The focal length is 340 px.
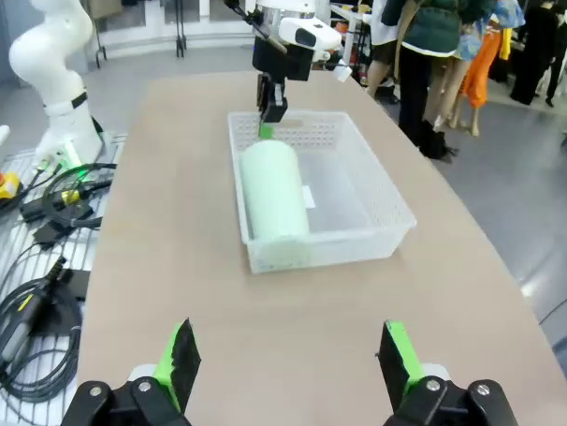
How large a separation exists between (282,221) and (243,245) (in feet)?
0.287

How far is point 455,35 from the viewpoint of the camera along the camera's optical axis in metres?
1.502

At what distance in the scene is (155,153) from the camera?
592 mm

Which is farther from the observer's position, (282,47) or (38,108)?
(38,108)

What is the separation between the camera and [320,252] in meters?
0.399

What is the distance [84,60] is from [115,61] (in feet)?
1.361

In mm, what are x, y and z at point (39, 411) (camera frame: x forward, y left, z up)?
(358, 377, -300)

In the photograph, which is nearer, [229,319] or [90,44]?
[229,319]

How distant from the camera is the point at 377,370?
0.329 meters

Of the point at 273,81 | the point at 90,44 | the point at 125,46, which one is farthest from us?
the point at 125,46

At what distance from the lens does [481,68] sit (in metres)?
2.151

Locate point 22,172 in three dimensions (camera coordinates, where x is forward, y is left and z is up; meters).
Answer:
(0.737, 0.717, 0.118)

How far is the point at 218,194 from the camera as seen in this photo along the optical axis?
1.705ft

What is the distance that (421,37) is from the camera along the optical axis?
1.509 metres

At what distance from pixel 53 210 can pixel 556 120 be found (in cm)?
512.1

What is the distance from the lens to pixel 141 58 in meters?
3.341

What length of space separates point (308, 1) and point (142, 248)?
15.96 inches

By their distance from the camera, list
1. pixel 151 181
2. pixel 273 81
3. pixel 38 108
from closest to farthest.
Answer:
pixel 273 81 → pixel 151 181 → pixel 38 108

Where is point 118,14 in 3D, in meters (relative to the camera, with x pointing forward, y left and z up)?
(3.011, 1.827, 2.222)

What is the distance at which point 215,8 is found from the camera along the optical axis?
3214 millimetres

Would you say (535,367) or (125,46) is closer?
(535,367)

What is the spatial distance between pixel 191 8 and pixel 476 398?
3972mm

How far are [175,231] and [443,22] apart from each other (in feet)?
5.646
